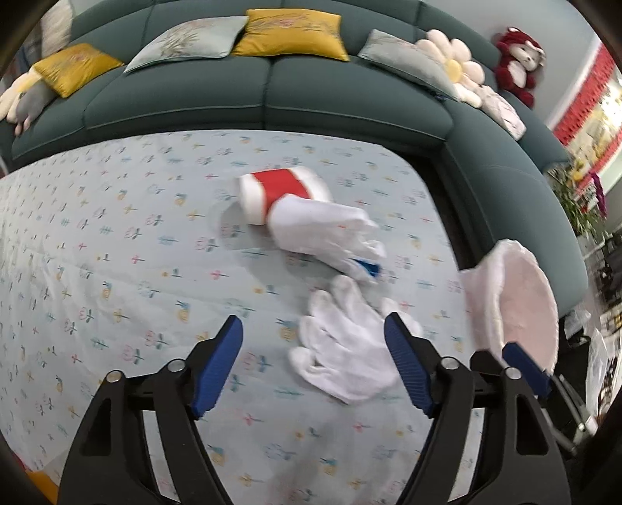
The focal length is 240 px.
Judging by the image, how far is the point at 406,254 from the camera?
27.1 cm

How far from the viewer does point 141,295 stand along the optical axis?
19.1cm

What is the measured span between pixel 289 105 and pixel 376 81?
33.2cm

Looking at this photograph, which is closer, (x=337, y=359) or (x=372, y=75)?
(x=337, y=359)

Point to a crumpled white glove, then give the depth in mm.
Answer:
(342,346), 207 mm

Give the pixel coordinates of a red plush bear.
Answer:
(517, 62)

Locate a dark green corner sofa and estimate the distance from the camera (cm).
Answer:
(272, 89), 59.9 cm

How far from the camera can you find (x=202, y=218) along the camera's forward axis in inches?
9.67

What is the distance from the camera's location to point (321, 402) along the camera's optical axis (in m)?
0.179

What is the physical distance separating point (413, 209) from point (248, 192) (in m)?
0.224

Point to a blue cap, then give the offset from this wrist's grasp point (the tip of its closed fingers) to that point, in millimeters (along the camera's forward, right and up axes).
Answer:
(369, 268), offset (97, 57, 20)

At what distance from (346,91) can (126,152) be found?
25.22 inches

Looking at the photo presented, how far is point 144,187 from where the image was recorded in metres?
0.251

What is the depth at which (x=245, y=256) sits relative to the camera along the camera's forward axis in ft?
0.767

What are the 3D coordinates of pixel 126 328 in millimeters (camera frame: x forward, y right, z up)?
(172, -178, -72)

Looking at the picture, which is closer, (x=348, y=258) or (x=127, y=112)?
(x=348, y=258)

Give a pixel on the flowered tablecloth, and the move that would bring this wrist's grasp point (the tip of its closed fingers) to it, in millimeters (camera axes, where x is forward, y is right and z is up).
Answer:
(117, 253), offset (72, -217, 35)

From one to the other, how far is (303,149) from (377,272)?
214mm

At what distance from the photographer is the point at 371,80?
2.137ft

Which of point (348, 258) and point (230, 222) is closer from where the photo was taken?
point (348, 258)

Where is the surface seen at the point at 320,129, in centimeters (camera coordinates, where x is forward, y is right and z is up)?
(72.7, 2.9, 41.0)

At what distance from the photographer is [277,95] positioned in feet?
1.993

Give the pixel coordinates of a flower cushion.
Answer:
(455,66)
